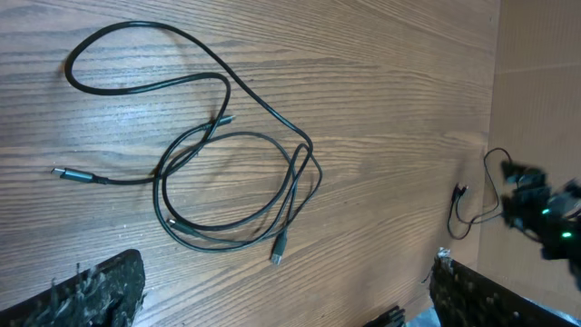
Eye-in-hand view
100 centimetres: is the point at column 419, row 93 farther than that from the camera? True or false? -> False.
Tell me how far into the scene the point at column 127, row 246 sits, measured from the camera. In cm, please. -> 30.8 centimetres.
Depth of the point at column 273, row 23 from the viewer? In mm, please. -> 382 millimetres.
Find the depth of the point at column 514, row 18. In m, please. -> 0.760 metres.
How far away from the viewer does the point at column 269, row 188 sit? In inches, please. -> 16.0 inches.
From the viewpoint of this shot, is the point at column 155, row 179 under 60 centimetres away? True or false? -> True.
